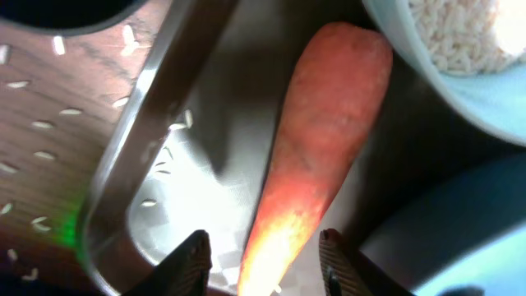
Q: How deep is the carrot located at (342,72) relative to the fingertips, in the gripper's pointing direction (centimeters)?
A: 0.6cm
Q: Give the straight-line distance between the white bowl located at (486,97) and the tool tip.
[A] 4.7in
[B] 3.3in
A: B
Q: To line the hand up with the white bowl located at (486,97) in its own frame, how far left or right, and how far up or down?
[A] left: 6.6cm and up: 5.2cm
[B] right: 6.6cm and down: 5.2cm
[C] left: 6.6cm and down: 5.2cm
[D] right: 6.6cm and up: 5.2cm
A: D
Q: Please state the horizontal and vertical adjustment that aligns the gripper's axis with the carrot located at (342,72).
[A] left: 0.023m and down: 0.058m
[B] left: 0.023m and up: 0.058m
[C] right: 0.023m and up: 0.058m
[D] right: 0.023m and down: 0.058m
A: C
